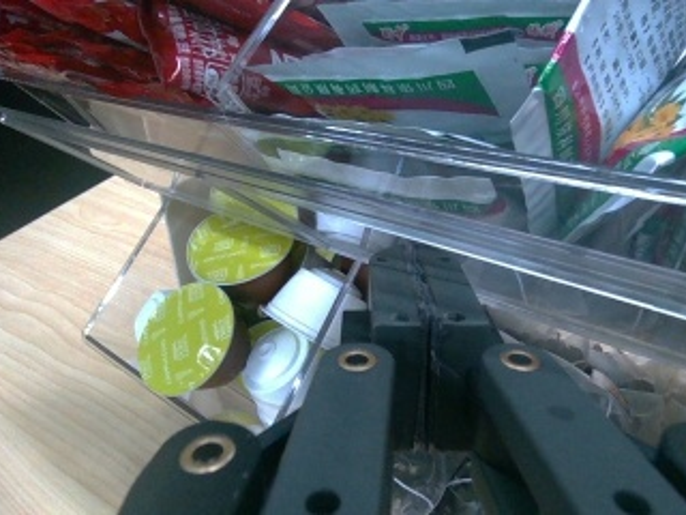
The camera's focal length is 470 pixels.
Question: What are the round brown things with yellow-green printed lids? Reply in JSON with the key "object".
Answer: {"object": "coffee capsules"}

Question: I'd like the distance from the camera to the sachets at (x=657, y=76).
Answer: 11.2 cm

Question: How far does the camera sit from the capsules at (x=185, y=333)?
Answer: 21.4 cm

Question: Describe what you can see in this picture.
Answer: My dark gripper is in front of a clear plastic organiser on a light wooden surface, with red, white and green packets in the upper part and capsules with yellow-green lids, along with white ones, in a lower compartment.

Question: What's the depth of the point at (x=69, y=475) in this frame?
Answer: 27.5 cm

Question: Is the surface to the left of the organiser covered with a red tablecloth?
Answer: No, it is a bare, light wood-grain surface.

